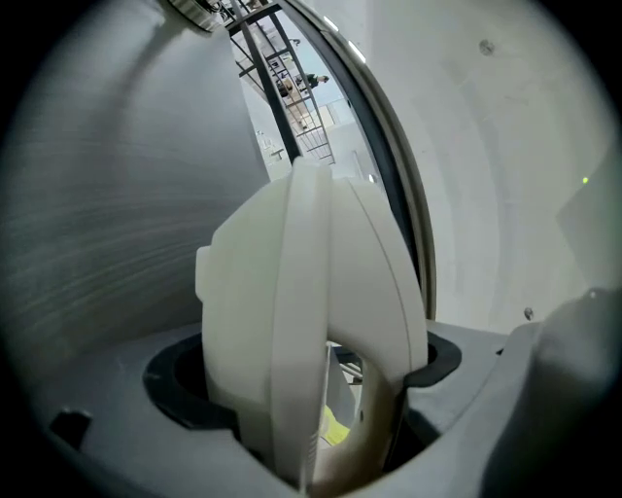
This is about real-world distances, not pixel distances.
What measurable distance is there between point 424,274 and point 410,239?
97 millimetres

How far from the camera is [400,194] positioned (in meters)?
0.270

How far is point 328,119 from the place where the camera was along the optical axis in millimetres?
4271

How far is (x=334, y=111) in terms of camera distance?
4.174 metres

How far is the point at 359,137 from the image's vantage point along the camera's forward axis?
194.16 inches

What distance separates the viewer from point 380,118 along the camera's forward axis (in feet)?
0.749

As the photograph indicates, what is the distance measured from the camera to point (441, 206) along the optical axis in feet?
10.771

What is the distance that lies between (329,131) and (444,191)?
420.9 centimetres

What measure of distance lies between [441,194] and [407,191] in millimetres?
4572

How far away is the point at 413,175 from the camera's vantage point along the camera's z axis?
0.833 feet

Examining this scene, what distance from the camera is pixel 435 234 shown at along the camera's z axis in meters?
3.945

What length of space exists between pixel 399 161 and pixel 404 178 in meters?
0.036

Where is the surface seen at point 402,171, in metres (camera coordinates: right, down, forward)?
(0.185, -0.154, 0.253)

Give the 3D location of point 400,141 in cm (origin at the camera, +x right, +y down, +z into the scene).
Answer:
(18.4, -21.9, 23.9)

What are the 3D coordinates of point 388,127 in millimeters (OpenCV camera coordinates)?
(156, -244, 231)

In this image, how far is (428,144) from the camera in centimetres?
275.0
